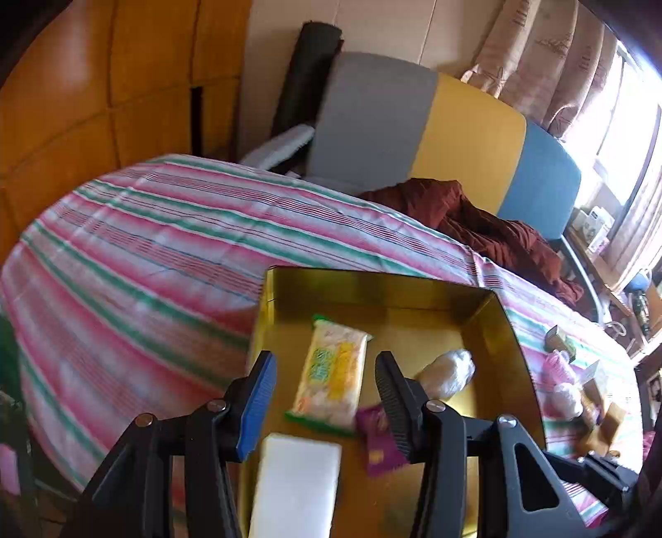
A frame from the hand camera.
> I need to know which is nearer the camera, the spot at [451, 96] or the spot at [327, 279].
the spot at [327, 279]
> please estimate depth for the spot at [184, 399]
7.4 inches
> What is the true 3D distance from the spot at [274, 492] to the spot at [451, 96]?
41.4 inches
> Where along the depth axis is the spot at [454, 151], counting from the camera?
28.2 inches
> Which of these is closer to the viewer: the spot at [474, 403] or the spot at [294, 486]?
the spot at [294, 486]
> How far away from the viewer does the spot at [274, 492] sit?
5.4 inches
